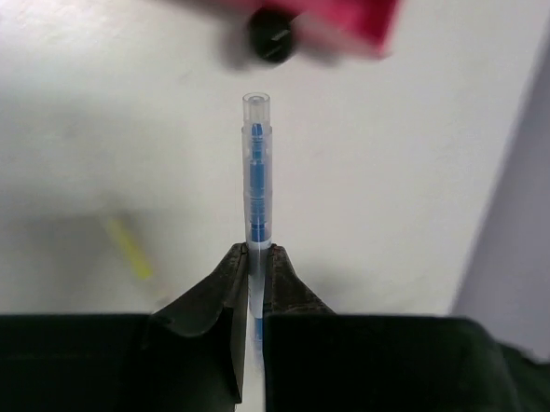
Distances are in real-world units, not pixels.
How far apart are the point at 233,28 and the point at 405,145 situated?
227 millimetres

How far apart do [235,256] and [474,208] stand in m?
0.524

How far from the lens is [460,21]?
1.204ft

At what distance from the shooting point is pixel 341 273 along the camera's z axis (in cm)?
38.5

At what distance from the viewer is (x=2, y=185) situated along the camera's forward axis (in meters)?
0.176

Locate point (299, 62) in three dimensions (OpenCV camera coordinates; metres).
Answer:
(0.018, -0.102, 0.262)

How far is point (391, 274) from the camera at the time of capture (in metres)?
0.456

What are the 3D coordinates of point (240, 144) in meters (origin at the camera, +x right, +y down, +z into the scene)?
(-0.024, -0.042, 0.254)

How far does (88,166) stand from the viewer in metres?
0.198

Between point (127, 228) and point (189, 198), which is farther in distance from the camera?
point (189, 198)

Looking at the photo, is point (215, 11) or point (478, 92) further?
point (478, 92)

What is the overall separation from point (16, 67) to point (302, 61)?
0.571 feet

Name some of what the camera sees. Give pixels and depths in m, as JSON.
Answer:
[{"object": "blue-grey pen", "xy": [254, 171], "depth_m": 0.122}]

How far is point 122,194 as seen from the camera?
215 millimetres

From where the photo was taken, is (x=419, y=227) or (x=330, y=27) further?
(x=419, y=227)

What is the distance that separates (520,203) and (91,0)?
628mm

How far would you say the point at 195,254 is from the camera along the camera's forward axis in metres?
0.261

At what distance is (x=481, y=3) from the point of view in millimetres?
378
